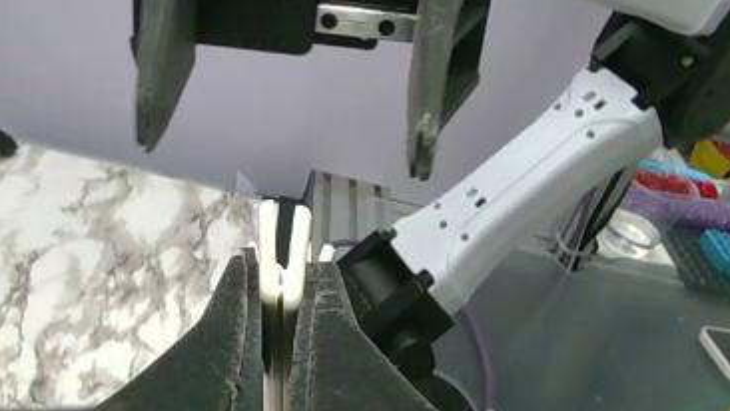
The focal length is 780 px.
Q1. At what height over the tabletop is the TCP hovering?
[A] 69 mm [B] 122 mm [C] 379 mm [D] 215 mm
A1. C

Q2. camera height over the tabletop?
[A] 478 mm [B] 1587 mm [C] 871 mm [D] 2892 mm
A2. A

